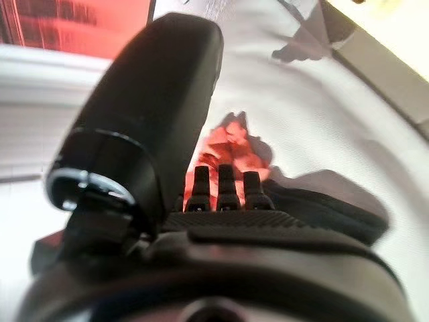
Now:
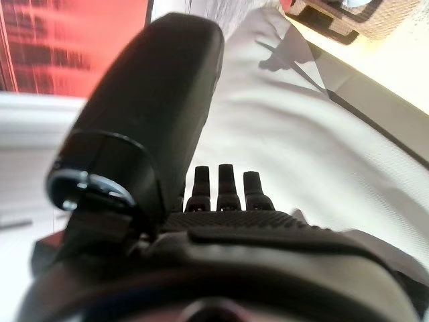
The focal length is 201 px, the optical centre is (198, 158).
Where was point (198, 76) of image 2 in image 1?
on the gripper
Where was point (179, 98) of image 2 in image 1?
on the gripper
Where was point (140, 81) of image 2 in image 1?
on the gripper
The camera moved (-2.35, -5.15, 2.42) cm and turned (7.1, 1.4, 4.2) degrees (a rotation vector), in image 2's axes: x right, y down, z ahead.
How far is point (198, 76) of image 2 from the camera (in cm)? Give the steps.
In image 1: it moves with the camera, so can't triangulate
Depth by eye ~ 7.1 cm
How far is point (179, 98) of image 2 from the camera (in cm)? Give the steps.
In image 1: it moves with the camera, so can't triangulate
Depth by eye ~ 6.4 cm
